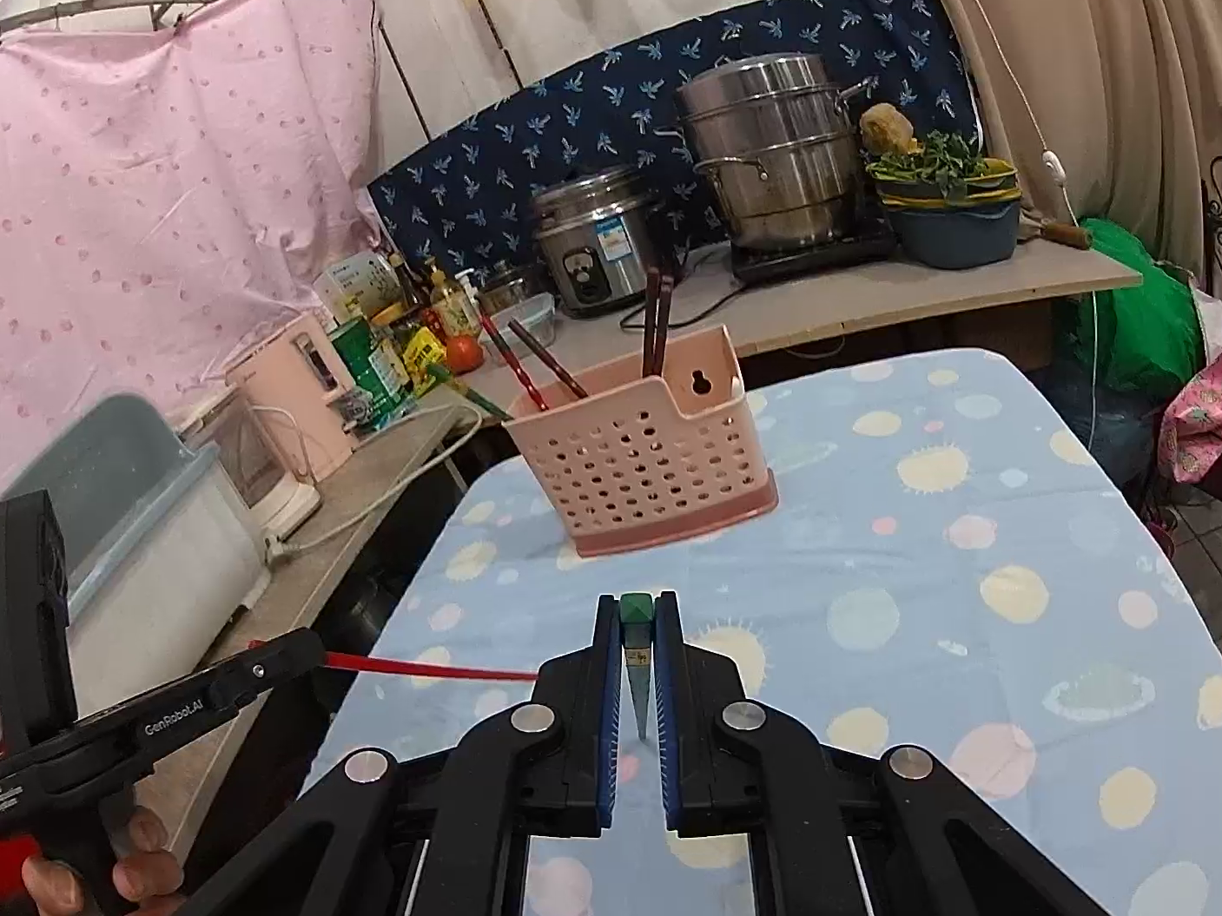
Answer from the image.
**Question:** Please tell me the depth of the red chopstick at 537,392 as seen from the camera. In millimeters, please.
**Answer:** 452

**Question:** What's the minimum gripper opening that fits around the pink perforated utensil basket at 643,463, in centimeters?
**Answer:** 18.1

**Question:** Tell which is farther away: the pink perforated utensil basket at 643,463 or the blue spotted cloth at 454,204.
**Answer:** blue spotted cloth

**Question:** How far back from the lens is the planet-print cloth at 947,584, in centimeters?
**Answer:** 30.3

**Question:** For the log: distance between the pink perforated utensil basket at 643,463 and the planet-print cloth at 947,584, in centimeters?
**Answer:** 24.0

